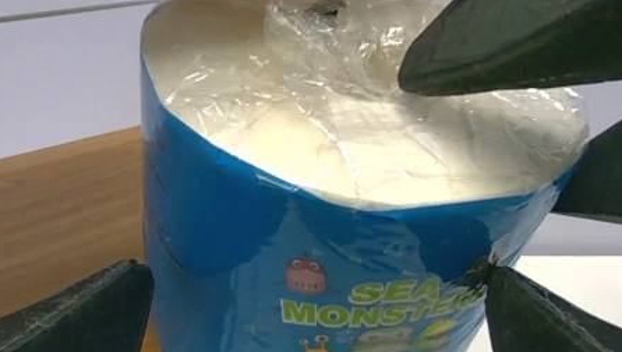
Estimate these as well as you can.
In this image, the depth of point x=208, y=141 is roughly 116 millimetres.
The straight-line distance between point x=173, y=257 and point x=501, y=133 is 80 millimetres.
Measured from the camera, point x=173, y=257 is 140 millimetres away.
Seen from the camera, of point x=59, y=312 and point x=501, y=133 the further one is point x=501, y=133.
As far as I can tell, point x=526, y=266 is 673 millimetres from the camera.
From point x=449, y=125 to point x=163, y=81 it is 62 millimetres.
The distance separating point x=208, y=141 and point x=59, y=312 is roughly 40 millimetres.
